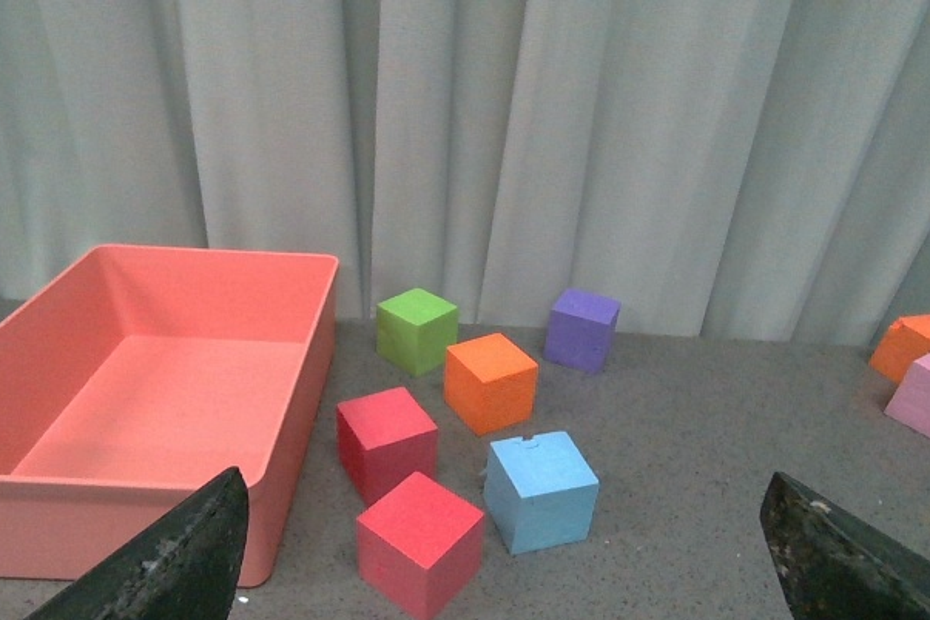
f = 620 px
Laterally, the pink cube at (421, 532) lies away from the gripper tips by 2.3 cm to the left.
The gripper's remaining advance to be level with the pink cube at (421, 532) is 20.4 cm.
In image space, the end effector points at the pink cube at (421, 532) after moving down.
